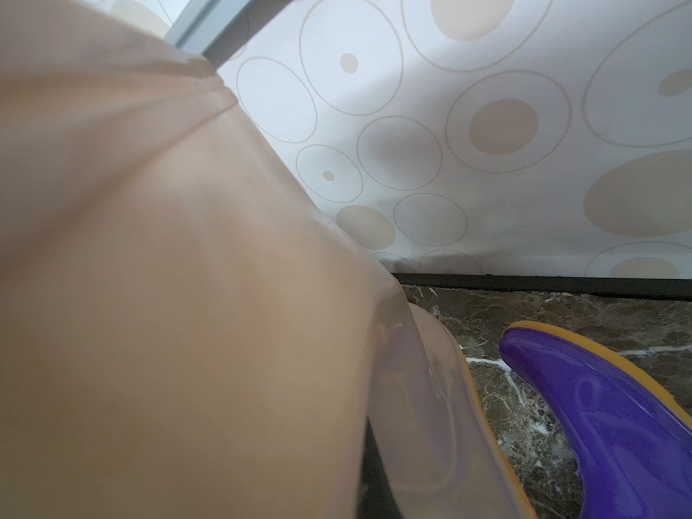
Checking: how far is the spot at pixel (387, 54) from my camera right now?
26.1 cm
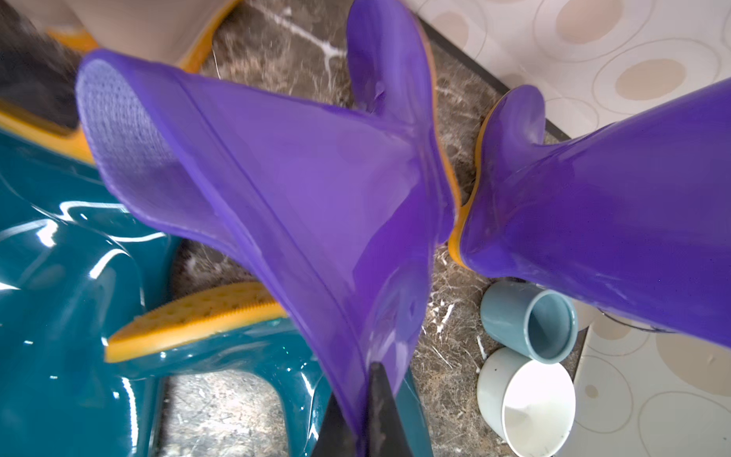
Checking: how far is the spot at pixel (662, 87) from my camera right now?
32.7 cm
